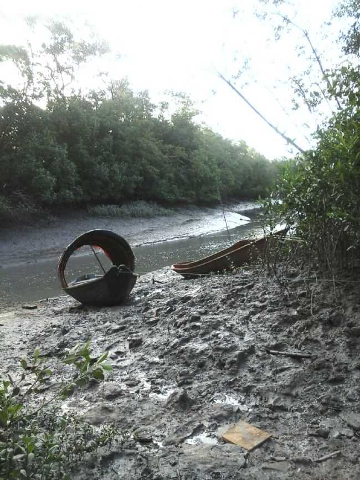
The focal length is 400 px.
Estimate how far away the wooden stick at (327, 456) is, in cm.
253.5
